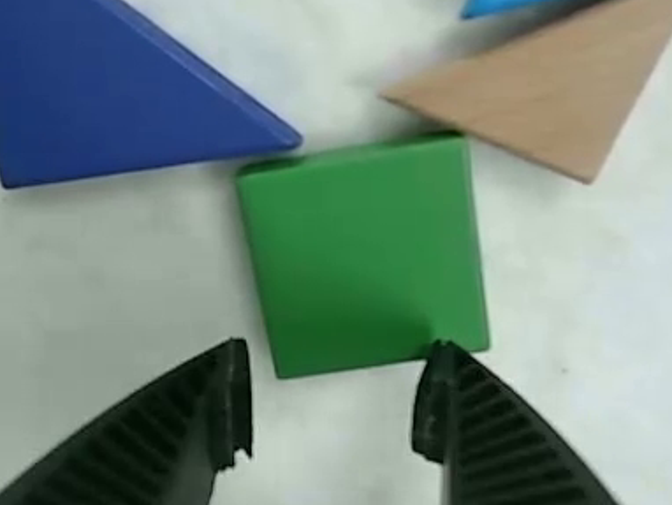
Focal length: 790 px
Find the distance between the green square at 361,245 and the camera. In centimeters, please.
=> 12.2 centimeters.
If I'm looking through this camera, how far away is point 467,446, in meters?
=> 0.104 meters.
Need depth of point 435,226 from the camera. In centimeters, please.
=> 12.1 centimeters.
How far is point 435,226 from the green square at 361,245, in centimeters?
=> 1.2 centimeters.
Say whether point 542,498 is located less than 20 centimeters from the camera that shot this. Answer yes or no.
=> Yes.
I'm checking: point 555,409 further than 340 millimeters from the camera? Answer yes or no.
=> No.
